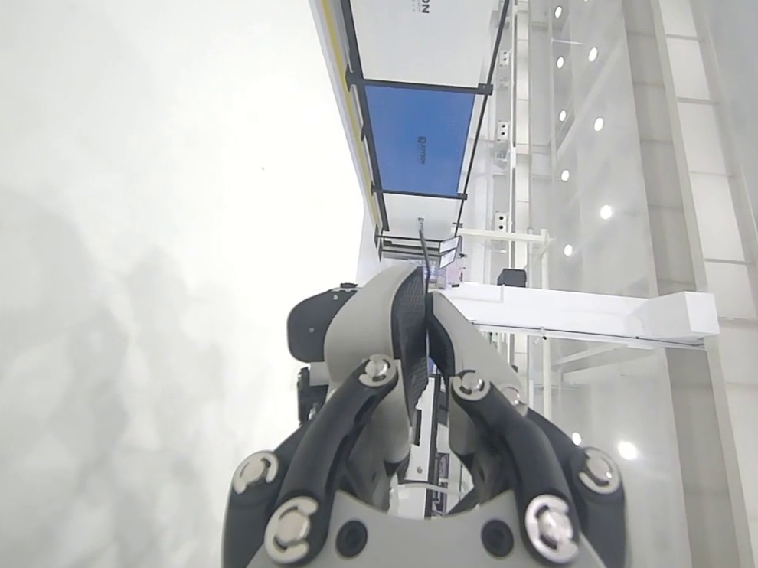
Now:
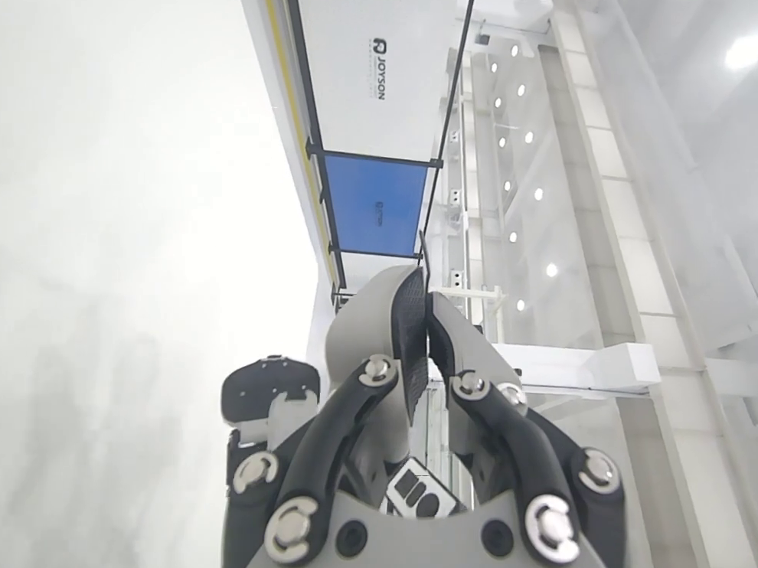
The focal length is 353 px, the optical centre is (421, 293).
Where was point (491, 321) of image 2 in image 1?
[535, 265]
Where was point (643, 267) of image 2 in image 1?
[715, 207]
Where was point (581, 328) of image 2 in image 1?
[634, 275]
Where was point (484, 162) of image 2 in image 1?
[537, 88]
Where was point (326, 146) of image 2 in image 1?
[366, 74]
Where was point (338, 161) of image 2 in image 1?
[379, 90]
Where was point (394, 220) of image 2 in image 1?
[438, 157]
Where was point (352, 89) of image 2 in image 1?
[394, 3]
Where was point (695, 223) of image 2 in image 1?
out of view
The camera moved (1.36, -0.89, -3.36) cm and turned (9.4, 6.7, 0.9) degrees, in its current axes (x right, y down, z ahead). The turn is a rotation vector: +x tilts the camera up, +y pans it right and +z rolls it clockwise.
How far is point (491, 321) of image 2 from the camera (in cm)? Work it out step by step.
In image 1: (535, 265)
Lens distortion: small
Corrected for the turn = (535, 265) rotated by (-9.4, -6.7, -0.9) degrees = (491, 322)
Disparity in y = 322 − 321 = 1 px, too small to triangulate
Depth by eye ≈ 520.1 cm
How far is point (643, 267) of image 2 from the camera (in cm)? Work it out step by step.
In image 1: (715, 207)
Lens distortion: small
Corrected for the turn = (715, 207) rotated by (-9.4, -6.7, -0.9) degrees = (644, 267)
Disparity in x = 644 − 643 = 1 px, too small to triangulate
Depth by eye ≈ 292.4 cm
